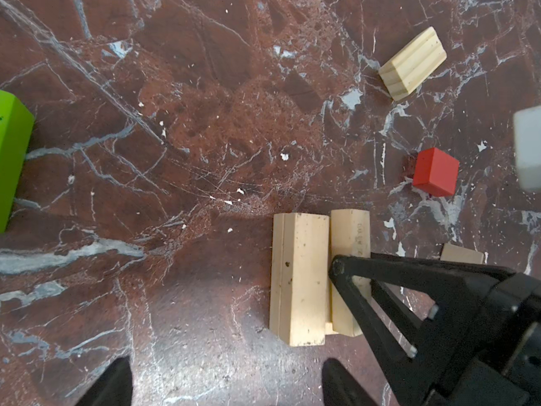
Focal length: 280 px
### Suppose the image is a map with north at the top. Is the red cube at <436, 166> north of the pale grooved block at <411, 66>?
no

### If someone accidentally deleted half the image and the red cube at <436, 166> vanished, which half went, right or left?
right

